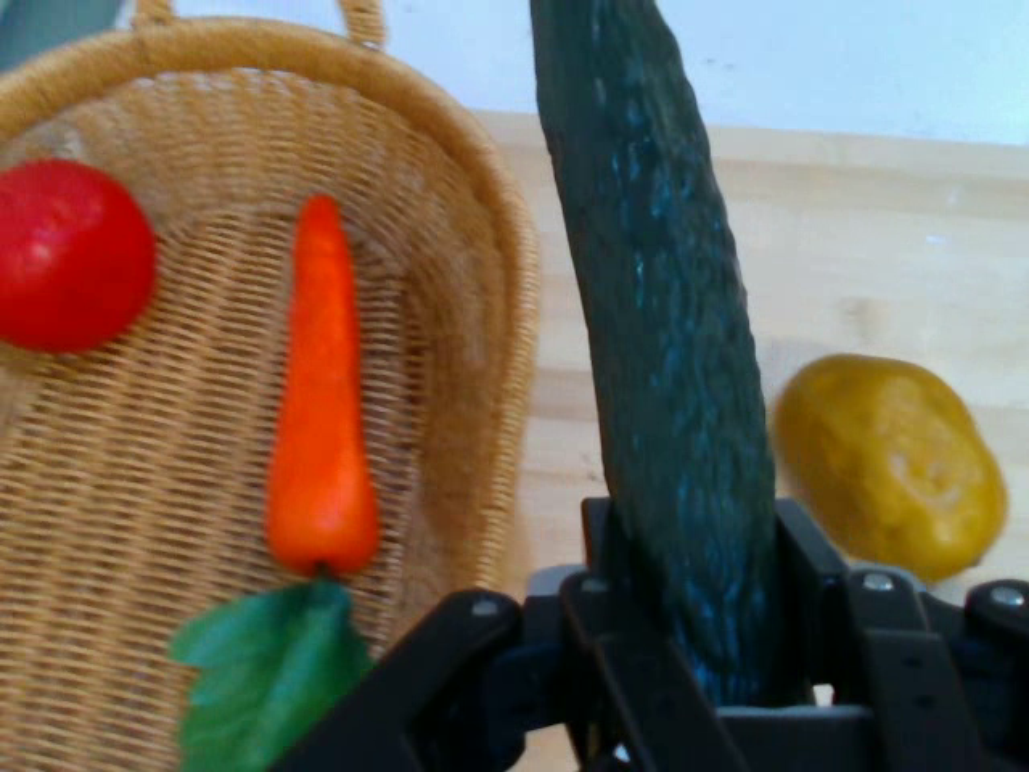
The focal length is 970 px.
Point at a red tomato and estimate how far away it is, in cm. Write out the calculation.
Location: (76, 237)
Endpoints: (77, 163), (77, 349)
Apparent size = 349 − 163 = 186 px
True size ≈ 7.4 cm
Depth = focal length × true size / apparent size = 970 × 7.4 / 186 = 38.6 cm
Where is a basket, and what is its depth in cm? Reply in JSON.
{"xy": [227, 119], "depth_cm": 43.0}
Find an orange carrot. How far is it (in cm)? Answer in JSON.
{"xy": [323, 518], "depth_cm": 34.5}
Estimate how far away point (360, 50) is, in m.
0.397
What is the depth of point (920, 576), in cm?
34.3
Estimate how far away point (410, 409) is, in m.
0.401
